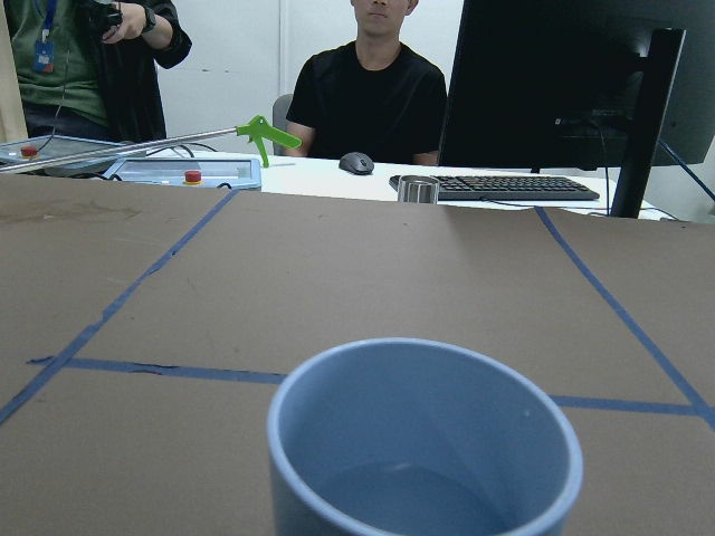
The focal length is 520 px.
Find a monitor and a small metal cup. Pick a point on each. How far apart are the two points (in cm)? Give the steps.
Monitor: pixel (550, 73), depth ≈ 71.7 cm
Small metal cup: pixel (416, 189), depth ≈ 71.0 cm
Offset across the image ≈ 24.7 cm
Depth offset = 71.7 - 71.0 = 0.7 cm
Total distance = √(offset across the image² + depth offset²) = √(24.7² + 0.7²) = 24.7 cm
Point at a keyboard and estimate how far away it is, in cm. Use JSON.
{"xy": [455, 187], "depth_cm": 110.3}
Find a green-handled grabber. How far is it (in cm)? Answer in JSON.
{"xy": [257, 128], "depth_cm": 119.9}
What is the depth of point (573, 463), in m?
0.129
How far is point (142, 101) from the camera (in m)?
1.667
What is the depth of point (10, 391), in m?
0.294
